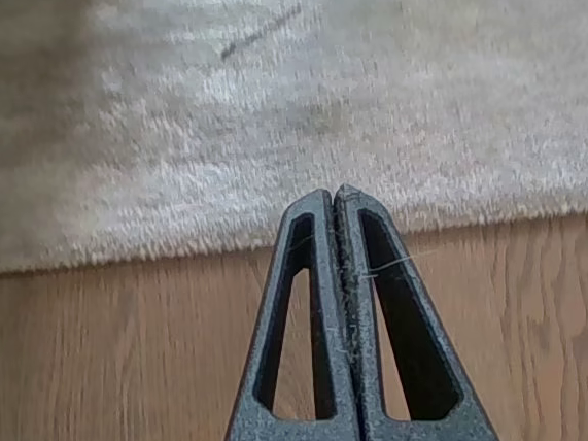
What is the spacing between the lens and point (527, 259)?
694 millimetres

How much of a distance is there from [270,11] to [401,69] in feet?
0.568

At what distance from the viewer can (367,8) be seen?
0.798 meters

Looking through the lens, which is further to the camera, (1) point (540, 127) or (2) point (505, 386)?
(1) point (540, 127)

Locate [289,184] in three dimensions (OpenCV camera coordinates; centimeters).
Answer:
(-0.6, -3.7, 71.6)

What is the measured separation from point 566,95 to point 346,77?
0.247 meters

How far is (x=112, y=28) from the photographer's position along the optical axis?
803 mm

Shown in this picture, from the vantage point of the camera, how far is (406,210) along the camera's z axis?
0.699 meters

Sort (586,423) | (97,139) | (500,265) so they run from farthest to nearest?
(97,139) → (500,265) → (586,423)

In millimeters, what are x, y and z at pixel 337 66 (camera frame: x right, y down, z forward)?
(49, -177, 773)

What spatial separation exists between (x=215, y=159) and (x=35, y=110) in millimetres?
225

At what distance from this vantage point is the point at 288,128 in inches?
29.47

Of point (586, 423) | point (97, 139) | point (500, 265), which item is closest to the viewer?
point (586, 423)

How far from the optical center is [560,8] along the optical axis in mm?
789

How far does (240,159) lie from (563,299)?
0.372m

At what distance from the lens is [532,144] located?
732 mm

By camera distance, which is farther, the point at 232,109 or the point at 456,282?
the point at 232,109

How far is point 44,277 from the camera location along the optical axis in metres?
0.712

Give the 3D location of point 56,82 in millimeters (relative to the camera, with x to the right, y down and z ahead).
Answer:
(-282, -161, 781)

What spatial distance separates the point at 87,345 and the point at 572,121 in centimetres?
58.0

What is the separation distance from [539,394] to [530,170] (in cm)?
23.7

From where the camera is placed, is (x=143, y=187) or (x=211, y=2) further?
(x=211, y=2)

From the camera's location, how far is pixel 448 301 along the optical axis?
2.238 ft
